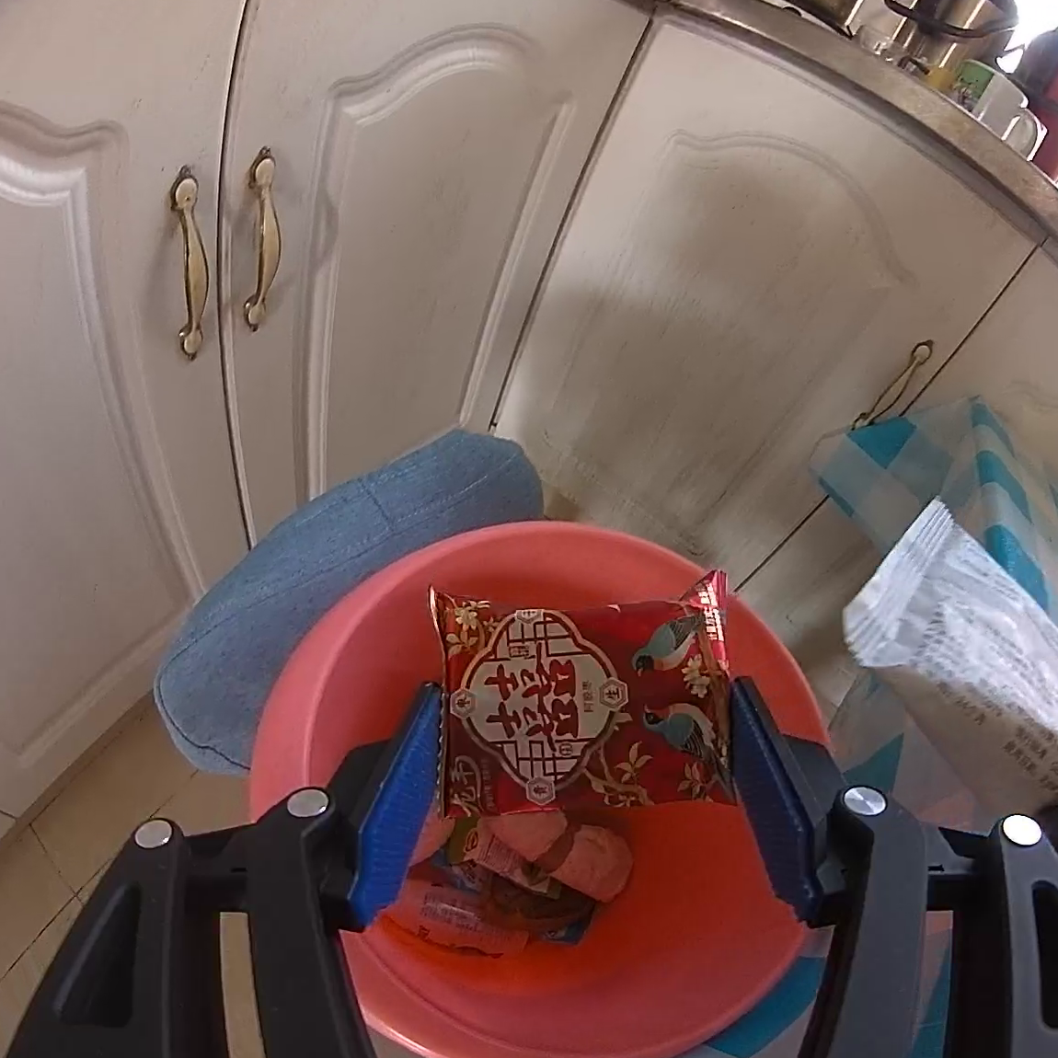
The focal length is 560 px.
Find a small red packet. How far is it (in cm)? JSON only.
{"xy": [603, 705], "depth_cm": 11.1}
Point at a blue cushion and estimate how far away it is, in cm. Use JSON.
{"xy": [235, 643], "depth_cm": 20.1}
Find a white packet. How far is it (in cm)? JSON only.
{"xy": [971, 655], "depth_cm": 10.2}
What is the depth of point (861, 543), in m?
0.60
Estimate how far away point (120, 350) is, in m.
0.23
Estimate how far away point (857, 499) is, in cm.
52.9
